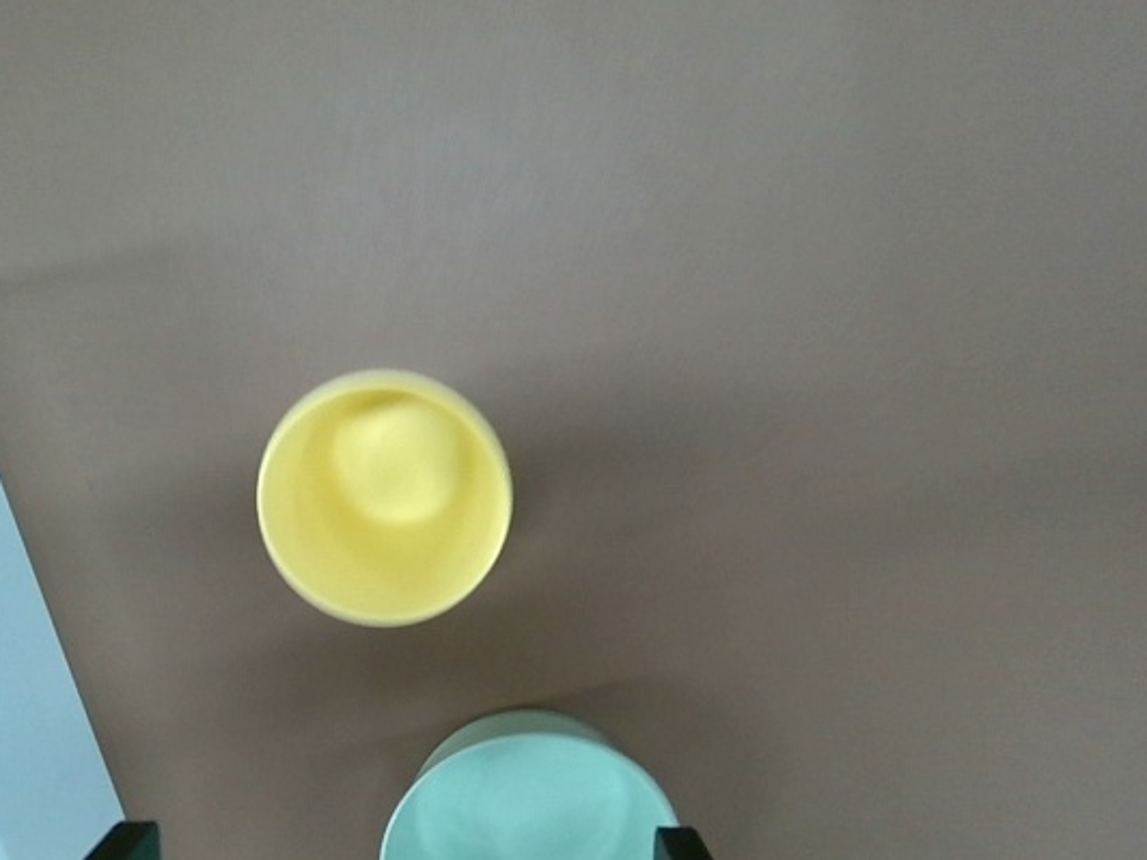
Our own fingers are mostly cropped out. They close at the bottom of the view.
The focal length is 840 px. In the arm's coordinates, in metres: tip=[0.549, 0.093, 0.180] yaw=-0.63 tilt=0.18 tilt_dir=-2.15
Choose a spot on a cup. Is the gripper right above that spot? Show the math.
Cup: at (384, 498)
Spot straight below the gripper: (427, 628)
Offset right in the image: about -0.018 m
Offset up in the image: about 0.025 m
Image right, in the arm's axes = (cos(yaw), sin(yaw)) = (cos(-0.63), sin(-0.63)) = (0.808, -0.589)
Image up, in the arm's axes = (-sin(yaw), cos(yaw)) = (0.589, 0.808)
Move = offset right * image right + offset up * image up = -0.018 * (0.808, -0.589) + 0.025 * (0.589, 0.808) = (0.000, 0.031) m
Goal = tip + move = (0.549, 0.093) + (0.000, 0.031) = (0.549, 0.124) m
Distance to move = sqrt(0.000^2 + 0.031^2) = 0.031 m
Lined up (within 0.02 m)? 0.031 >= 0.02, so no
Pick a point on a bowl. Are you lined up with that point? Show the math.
Bowl: at (527, 856)
Spot straight below the gripper: (427, 628)
Offset right in the image: about 0.039 m
Offset up in the image: about -0.144 m
Image right, in the arm's axes = (cos(yaw), sin(yaw)) = (cos(-0.63), sin(-0.63)) = (0.808, -0.589)
Image up, in the arm's axes = (-sin(yaw), cos(yaw)) = (0.589, 0.808)
Move = offset right * image right + offset up * image up = 0.039 * (0.808, -0.589) + (-0.144) * (0.589, 0.808) = (-0.053, -0.139) m
Goal = tip + move = (0.549, 0.093) + (-0.053, -0.139) = (0.496, -0.046) m
Distance to move = sqrt((-0.053)^2 + (-0.139)^2) = 0.149 m
Lined up (within 0.02 m)? 0.149 >= 0.02, so no
